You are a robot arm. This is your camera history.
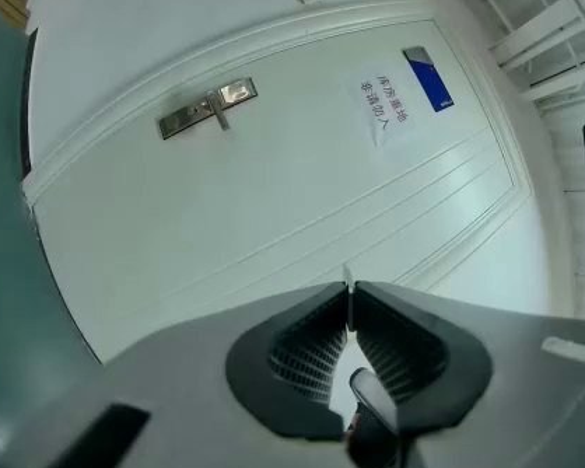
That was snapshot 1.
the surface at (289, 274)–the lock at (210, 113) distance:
22.1 inches
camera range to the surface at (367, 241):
26.2 inches
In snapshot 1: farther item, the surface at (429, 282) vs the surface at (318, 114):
the surface at (429, 282)
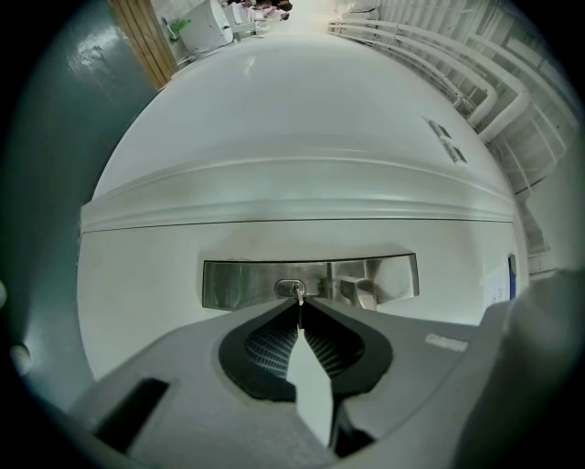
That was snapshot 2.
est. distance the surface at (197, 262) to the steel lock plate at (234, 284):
2.7 inches
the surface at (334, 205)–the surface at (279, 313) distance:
6.1 inches
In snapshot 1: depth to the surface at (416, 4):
18.1 inches
